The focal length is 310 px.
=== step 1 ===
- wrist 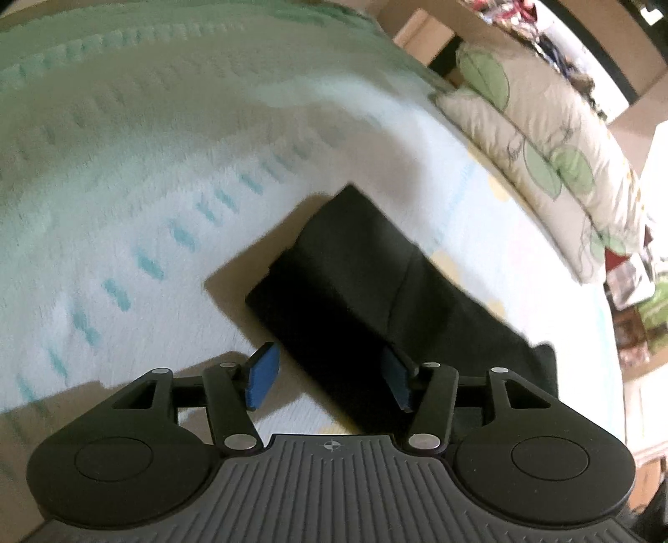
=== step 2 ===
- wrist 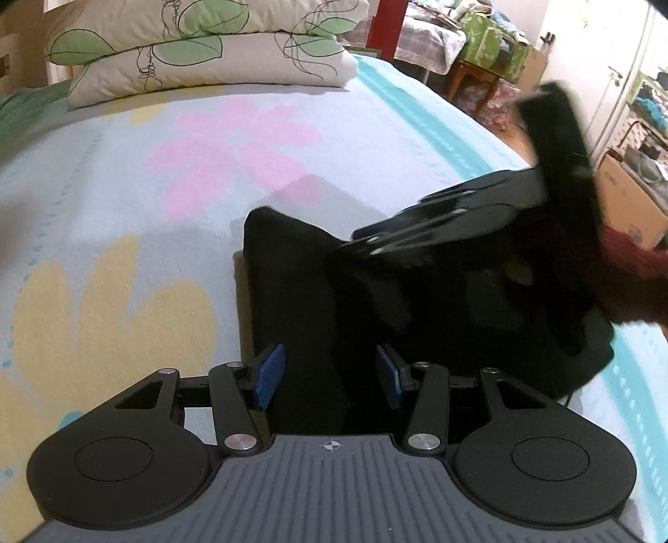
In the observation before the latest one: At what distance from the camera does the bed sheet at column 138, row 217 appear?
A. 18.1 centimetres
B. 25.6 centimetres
A
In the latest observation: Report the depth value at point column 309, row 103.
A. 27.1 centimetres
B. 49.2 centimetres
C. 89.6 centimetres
B
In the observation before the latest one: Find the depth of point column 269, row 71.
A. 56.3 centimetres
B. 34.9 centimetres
B
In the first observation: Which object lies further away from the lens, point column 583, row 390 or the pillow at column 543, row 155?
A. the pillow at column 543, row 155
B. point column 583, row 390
A
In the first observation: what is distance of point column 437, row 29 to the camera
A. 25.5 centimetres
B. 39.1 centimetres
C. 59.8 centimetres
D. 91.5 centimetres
D
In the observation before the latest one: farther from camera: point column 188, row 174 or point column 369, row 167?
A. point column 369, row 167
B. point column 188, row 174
A
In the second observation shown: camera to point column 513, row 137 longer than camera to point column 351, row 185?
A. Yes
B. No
A
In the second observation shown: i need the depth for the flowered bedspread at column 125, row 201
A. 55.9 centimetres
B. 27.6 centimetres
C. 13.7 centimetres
B
